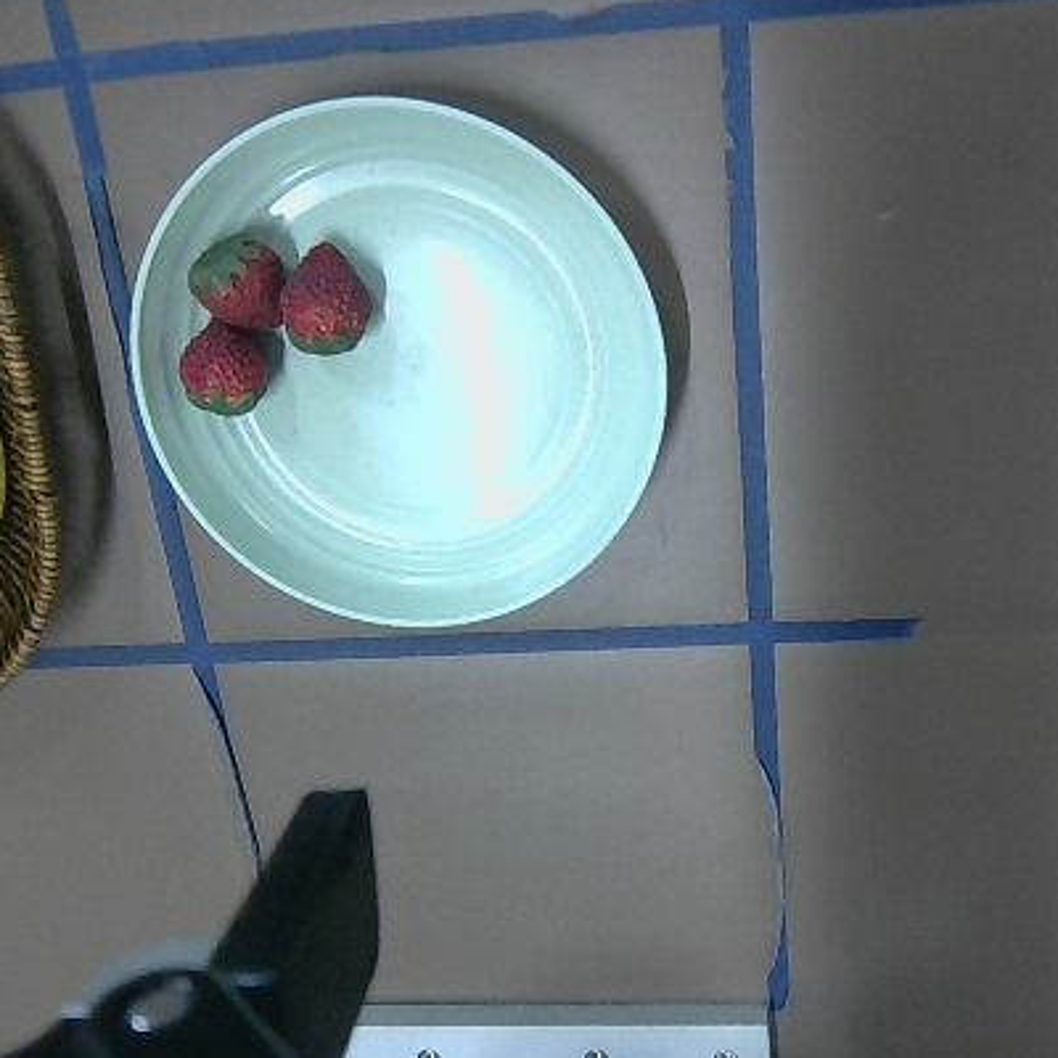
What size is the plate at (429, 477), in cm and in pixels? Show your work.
True size ≈ 19.8 cm
Edges: (130, 362), (665, 362)
Size in the image = 665 - 130 = 535 px
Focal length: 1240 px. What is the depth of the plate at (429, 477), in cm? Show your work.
Distance = focal length × true size / size in the image = 1240 × 19.8 / 535 = 45.9 cm
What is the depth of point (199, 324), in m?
0.464
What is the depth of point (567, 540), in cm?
47.3
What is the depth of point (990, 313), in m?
0.446
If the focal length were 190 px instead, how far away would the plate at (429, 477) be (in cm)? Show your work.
Distance = focal length × true size / size in the image = 190 × 19.8 / 535 = 7.0 cm
